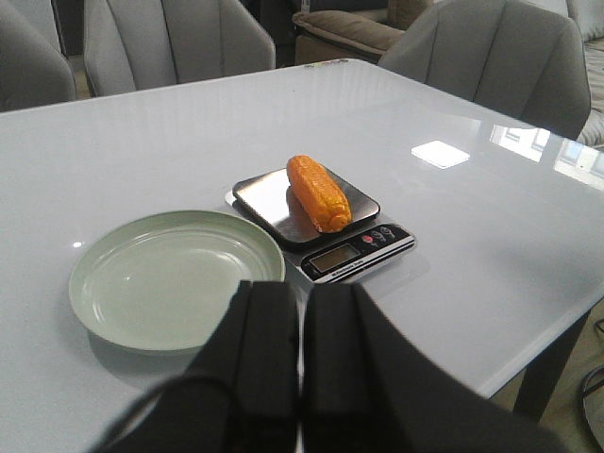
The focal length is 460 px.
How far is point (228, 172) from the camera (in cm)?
66.9
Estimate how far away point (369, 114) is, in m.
0.885
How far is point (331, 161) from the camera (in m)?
0.714
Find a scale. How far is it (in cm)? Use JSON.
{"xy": [349, 254], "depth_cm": 49.0}
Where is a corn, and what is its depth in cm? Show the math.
Location: (322, 197)
Endpoints: (301, 203), (335, 182)
Apparent size = √((335 - 301)² + (203 - 182)²) = 40 px
Real size ≈ 4.4 cm
Distance = focal length × real size / apparent size = 460 × 4.4 / 40 = 50.6 cm
